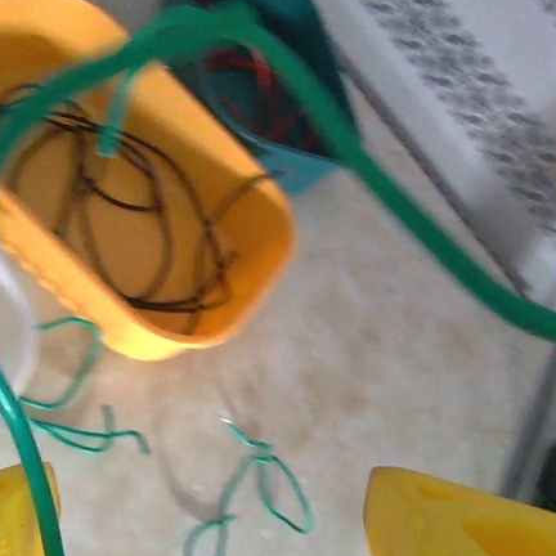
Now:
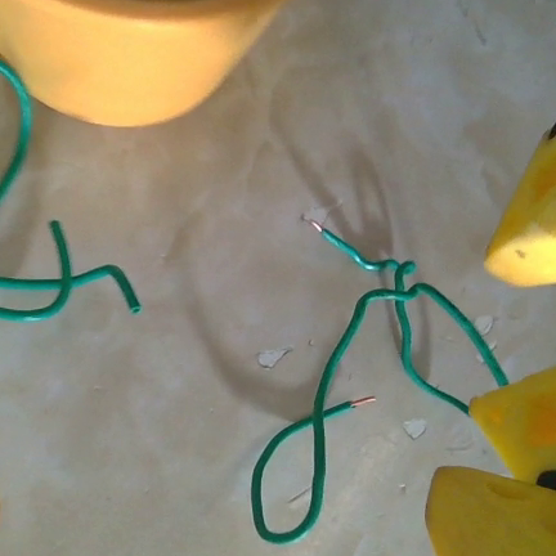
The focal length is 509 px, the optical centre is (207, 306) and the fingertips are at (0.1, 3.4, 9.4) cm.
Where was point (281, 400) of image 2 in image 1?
[200, 510]
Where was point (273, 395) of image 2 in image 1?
[196, 507]
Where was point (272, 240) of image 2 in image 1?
[201, 424]
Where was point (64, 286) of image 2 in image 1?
[108, 437]
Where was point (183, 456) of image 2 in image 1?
[150, 535]
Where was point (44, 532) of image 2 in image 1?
out of view
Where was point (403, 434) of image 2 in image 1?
[260, 536]
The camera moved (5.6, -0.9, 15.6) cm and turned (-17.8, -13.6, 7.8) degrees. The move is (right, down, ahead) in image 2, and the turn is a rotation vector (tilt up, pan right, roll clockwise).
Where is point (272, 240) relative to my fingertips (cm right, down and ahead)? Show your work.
In image 1: (201, 424)
Lens distortion: small
Without the rotation = (201, 424) rotated by (17.8, 13.6, -7.8) degrees = (329, 256)
Parallax in x = 329 - 272 = 57 px
Pixels from centre = 329 - 207 = 122 px
Depth = (focal length * move right - pixels from centre * move ahead) / parallax = (509 * 5.6 - 122 * 15.6) / 57 = (2850.4 - 1903.2) / 57 = 947.2 / 57 = 16.6 cm
Right of the camera = (x - centre x) * depth / focal length = (272 - 207) * 16.6 / 509 = 2.1 cm
Down from the camera = (y - centre y) * depth / focal length = (240 - 306) * 16.6 / 509 = -2.2 cm
From the fingertips = (right, down, depth) - fingertips = (2.1, -2.2, 16.6) - (0.1, 3.4, 9.4) = (2.0, -5.6, 7.2) cm
Would the fingertips close on that exact spot? no
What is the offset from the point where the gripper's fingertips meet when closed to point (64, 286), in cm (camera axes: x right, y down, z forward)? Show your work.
In image 1: (108, 437)
Lens distortion: small
Without the rotation = (108, 437) rotated by (17.8, 13.6, -7.8) degrees = (239, 279)
Parallax in x = 239 - 64 = 175 px
Pixels from centre = 239 - 207 = 32 px
Depth = (focal length * move right - pixels from centre * move ahead) / parallax = (509 * 5.6 - 32 * 15.6) / 175 = (2850.4 - 499.2) / 175 = 2351.2 / 175 = 13.4 cm
Right of the camera = (x - centre x) * depth / focal length = (64 - 207) * 13.4 / 509 = -3.8 cm
Down from the camera = (y - centre y) * depth / focal length = (286 - 306) * 13.4 / 509 = -0.5 cm
From the fingertips = (right, down, depth) - fingertips = (-3.8, -0.5, 13.4) - (0.1, 3.4, 9.4) = (-3.9, -3.9, 4.0) cm
Would the fingertips close on that exact spot? no
